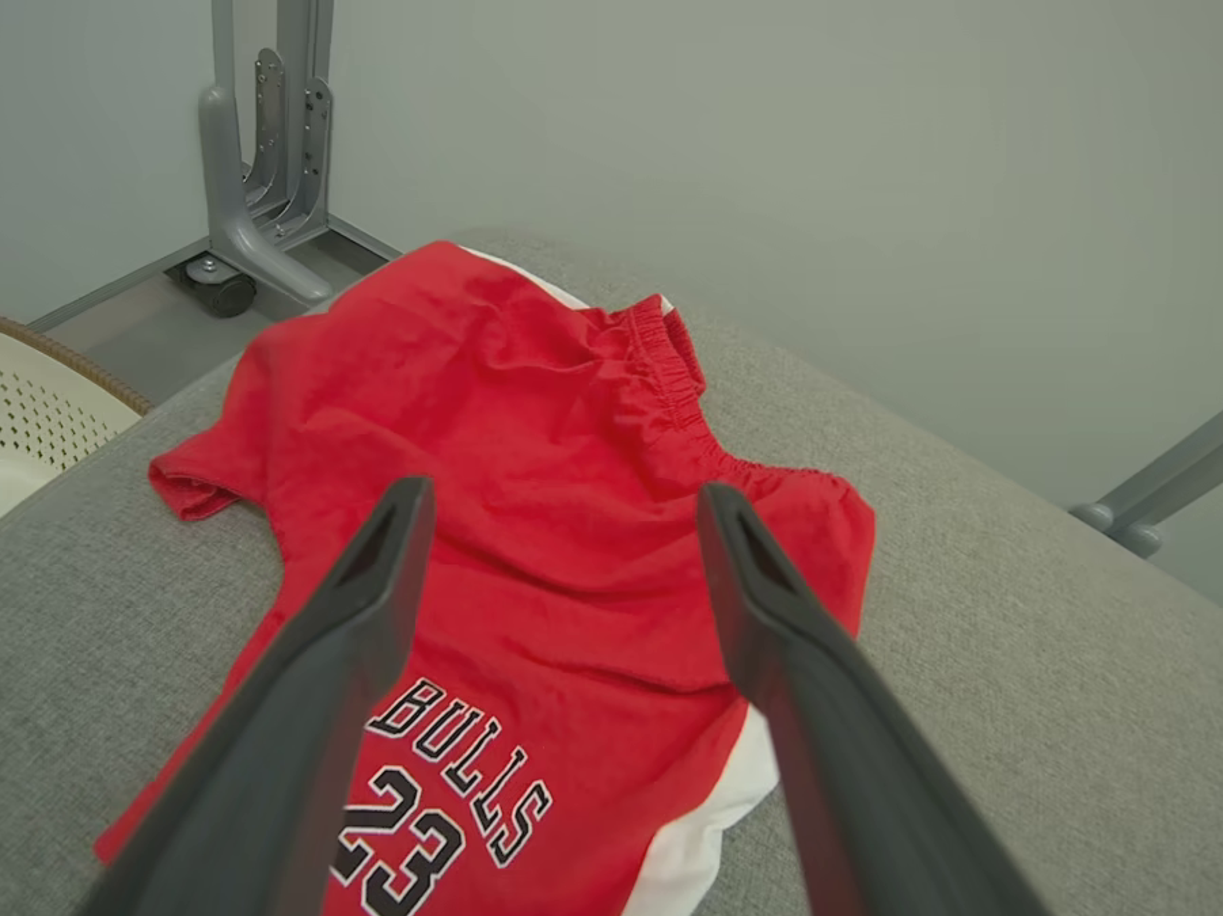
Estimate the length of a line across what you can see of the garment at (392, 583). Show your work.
True span: about 22.1 cm
Endpoints: (160, 456), (769, 789)
Span in the image = sqrt((769 - 160)^2 + (789 - 456)^2) = 694 px
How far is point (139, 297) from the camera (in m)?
0.685
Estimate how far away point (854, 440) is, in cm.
34.0
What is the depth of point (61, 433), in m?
0.523
